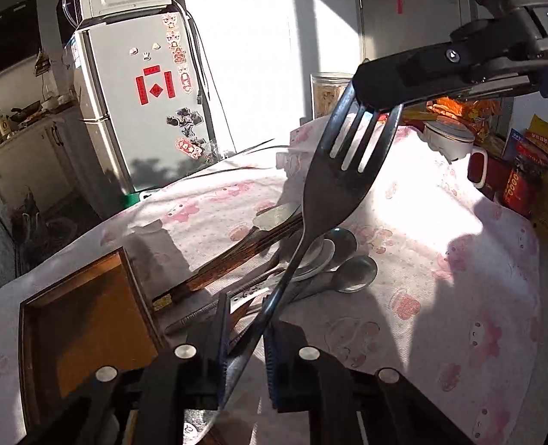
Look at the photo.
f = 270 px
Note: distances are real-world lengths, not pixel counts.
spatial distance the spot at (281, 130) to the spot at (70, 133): 0.95 m
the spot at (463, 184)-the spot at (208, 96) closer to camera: the spot at (463, 184)
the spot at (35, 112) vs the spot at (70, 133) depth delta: 0.41 m
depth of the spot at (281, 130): 1.04 m
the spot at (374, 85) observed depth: 0.08 m
